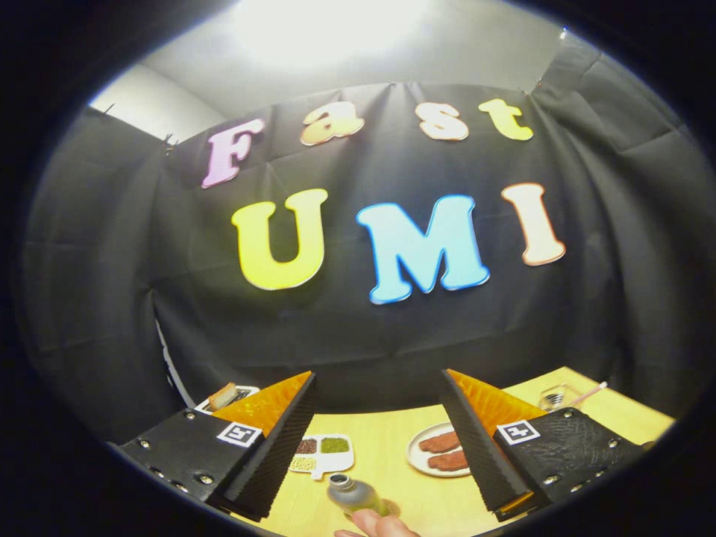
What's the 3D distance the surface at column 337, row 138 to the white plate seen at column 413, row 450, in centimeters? 100.1 centimeters
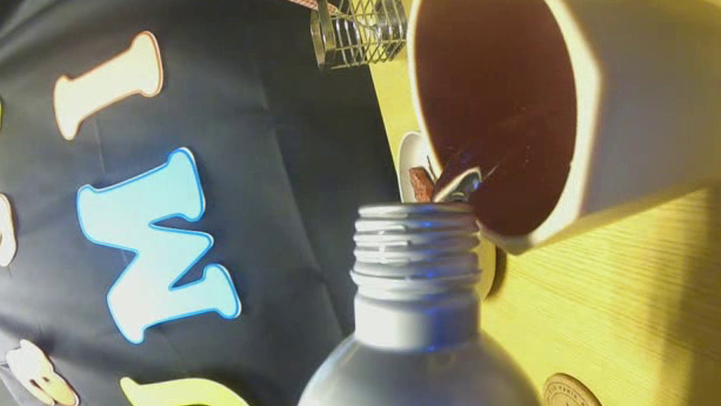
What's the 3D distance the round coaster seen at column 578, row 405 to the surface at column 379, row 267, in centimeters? 27.2 centimeters
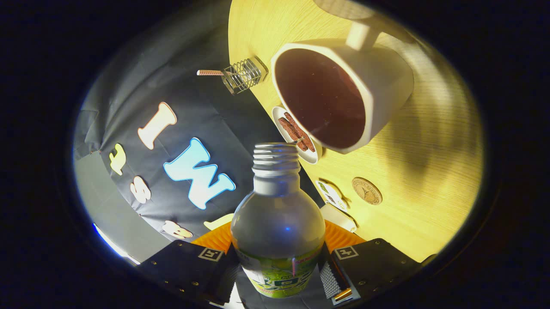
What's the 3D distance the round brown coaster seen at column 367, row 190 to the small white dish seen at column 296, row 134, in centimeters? 27.6 centimeters
